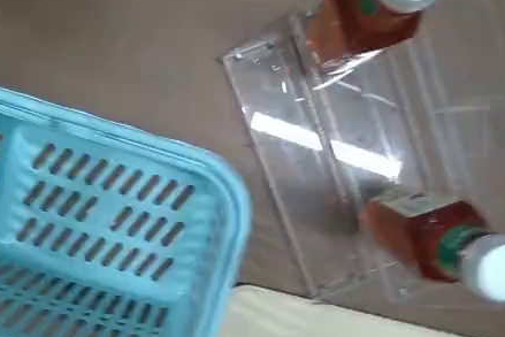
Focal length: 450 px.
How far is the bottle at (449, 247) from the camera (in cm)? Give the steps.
Physical span ≈ 6.4 cm
Opposite edges: (429, 278), (475, 209)
Apparent span = √((475 - 429)² + (278 - 209)²) = 83 px
Distance from the camera = focal length · physical span / apparent span = 450 · 6.4 / 83 = 34.7 cm
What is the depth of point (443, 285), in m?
0.56
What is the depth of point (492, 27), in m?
0.51
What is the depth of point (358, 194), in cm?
54.1
